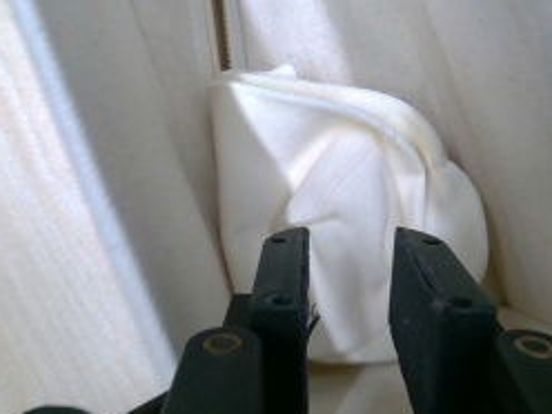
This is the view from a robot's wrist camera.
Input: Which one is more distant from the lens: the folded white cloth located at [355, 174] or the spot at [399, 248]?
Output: the folded white cloth located at [355, 174]
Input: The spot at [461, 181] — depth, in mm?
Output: approximately 146mm
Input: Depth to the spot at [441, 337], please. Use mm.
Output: approximately 70mm
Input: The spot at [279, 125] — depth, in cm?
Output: approximately 14cm
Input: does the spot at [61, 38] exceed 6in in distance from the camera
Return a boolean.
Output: false
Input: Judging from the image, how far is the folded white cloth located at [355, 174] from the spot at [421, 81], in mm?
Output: approximately 59mm
